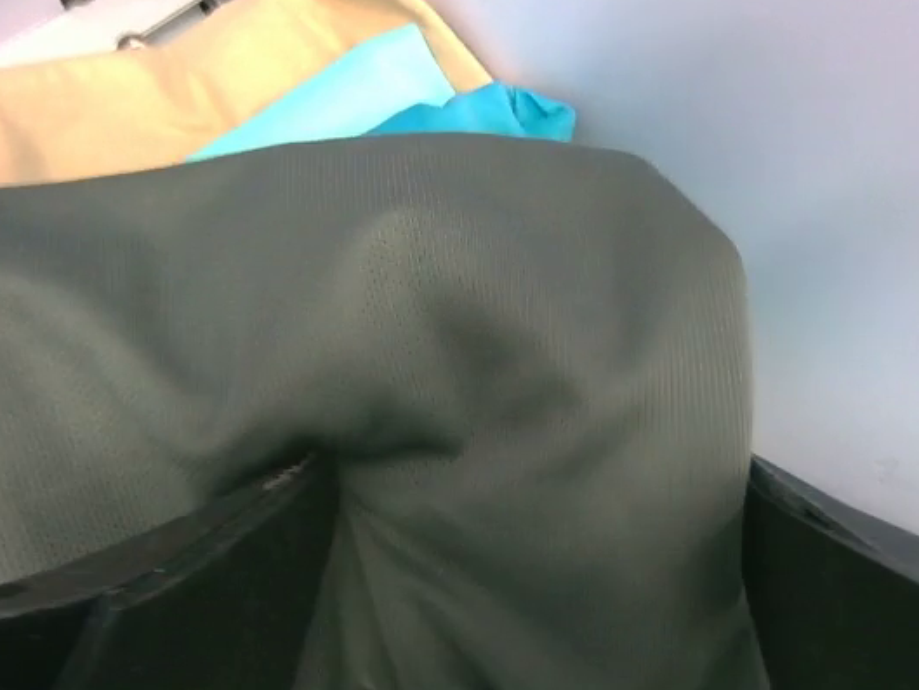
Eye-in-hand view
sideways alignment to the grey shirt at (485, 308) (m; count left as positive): 0.007
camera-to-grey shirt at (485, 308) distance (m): 0.125
